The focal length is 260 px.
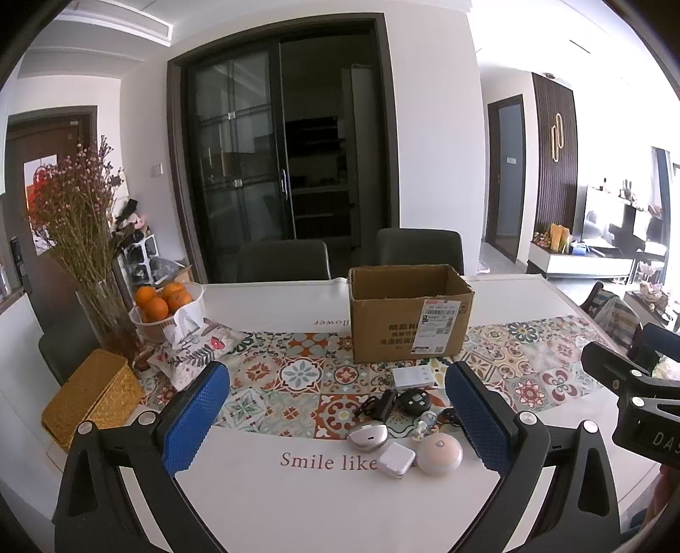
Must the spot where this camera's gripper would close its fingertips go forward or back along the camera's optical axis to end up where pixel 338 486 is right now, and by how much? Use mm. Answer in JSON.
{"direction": "forward", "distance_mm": 164}

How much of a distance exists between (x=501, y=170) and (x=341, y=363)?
394.2 cm

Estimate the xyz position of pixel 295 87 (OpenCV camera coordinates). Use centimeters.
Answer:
(-50.2, -242.9, 243.8)

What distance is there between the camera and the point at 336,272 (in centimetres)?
273.8

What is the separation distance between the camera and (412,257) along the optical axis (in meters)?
1.020

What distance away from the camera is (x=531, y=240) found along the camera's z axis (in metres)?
2.271

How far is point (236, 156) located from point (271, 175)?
310mm

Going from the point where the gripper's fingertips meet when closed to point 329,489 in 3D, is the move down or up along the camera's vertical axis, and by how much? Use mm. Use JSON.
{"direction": "down", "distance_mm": 247}

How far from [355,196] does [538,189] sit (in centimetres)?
206.8

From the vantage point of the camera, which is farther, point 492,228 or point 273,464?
point 492,228

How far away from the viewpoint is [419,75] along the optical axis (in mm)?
1147

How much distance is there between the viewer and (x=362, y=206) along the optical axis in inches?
71.05

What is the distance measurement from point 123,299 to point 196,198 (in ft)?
3.482

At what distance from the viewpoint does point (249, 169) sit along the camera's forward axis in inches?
63.85

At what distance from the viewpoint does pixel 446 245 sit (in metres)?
0.993

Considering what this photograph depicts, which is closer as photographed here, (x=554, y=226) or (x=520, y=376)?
(x=520, y=376)

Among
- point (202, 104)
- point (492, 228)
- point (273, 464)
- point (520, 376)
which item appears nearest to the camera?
point (273, 464)

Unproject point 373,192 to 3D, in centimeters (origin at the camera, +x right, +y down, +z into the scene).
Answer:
(25.8, -67.8, 174.3)

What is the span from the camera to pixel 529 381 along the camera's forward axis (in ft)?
1.337

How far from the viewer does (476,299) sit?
2.334 ft

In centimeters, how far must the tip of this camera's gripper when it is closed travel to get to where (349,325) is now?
52.8

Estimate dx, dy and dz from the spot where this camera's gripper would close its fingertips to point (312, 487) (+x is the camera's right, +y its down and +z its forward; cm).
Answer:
(-3.5, 24.8, 16.3)

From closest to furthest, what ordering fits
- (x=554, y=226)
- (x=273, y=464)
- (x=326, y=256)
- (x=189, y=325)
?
(x=273, y=464) → (x=189, y=325) → (x=326, y=256) → (x=554, y=226)

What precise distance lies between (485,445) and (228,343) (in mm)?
590

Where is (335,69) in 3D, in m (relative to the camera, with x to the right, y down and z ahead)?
(-0.015, -2.626, 2.300)

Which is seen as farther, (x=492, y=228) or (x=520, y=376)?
(x=492, y=228)

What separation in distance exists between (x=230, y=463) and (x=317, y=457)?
0.142m
